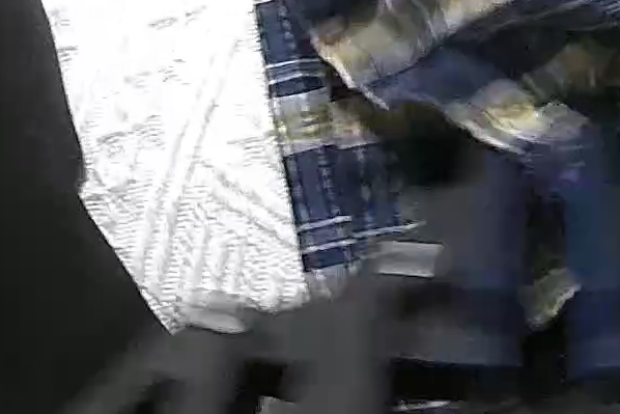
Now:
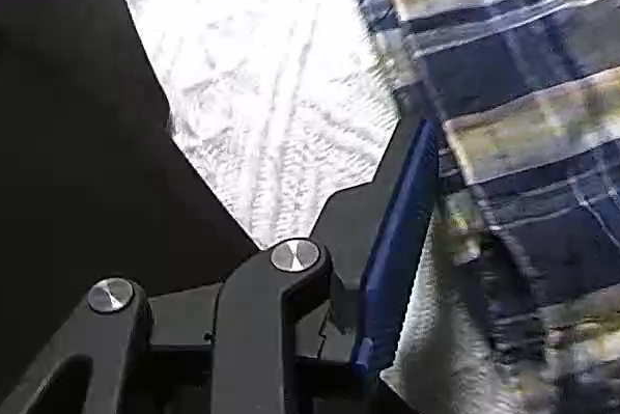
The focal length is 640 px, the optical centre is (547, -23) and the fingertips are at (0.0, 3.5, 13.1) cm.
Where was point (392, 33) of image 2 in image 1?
[288, 99]
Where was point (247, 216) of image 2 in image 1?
[139, 266]
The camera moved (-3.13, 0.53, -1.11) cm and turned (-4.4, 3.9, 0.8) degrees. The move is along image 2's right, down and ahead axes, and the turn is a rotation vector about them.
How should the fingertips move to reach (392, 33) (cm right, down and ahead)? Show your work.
Same point in image 1: (288, 99)
Lens distortion: too large to triangulate
Depth ≈ 14.1 cm
Right of the camera = (x − centre x) × depth ÷ focal length = (392 − 547) × 14.1 ÷ 640 = -3.4 cm
Down from the camera = (y − centre y) × depth ÷ focal length = (33 − (-23)) × 14.1 ÷ 640 = 1.2 cm
Offset = (right, down, depth) − fingertips = (-3.4, 1.2, 14.1) − (0.0, 3.5, 13.1) = (-3.4, -2.3, 1.0) cm
Would closing now pinch that exact spot? no
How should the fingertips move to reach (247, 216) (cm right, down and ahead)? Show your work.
Same point in image 1: (139, 266)
Lens distortion: too large to triangulate
Depth ≈ 11.6 cm
Right of the camera ≈ -6.2 cm
Down from the camera ≈ 5.0 cm
Offset = (right, down, depth) − fingertips = (-6.2, 5.0, 11.6) − (0.0, 3.5, 13.1) = (-6.2, 1.5, -1.5) cm
Would closing now pinch that exact spot? no
